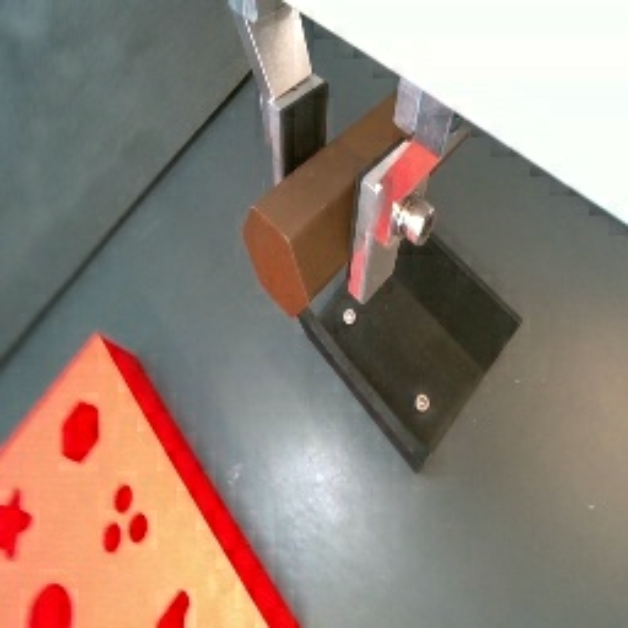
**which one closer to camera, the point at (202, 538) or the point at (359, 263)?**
point at (359, 263)

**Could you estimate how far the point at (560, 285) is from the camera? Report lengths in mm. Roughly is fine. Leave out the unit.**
295

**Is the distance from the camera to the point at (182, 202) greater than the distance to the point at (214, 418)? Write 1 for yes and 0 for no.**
1

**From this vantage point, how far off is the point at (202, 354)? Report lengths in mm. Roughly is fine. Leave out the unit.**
342

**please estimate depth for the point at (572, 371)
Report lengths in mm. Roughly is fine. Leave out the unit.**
278

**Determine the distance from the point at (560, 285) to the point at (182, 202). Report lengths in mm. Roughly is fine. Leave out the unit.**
343

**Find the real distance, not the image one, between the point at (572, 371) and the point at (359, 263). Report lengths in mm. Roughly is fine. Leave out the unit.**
236

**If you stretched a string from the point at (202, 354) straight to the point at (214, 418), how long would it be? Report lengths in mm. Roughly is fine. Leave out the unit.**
45

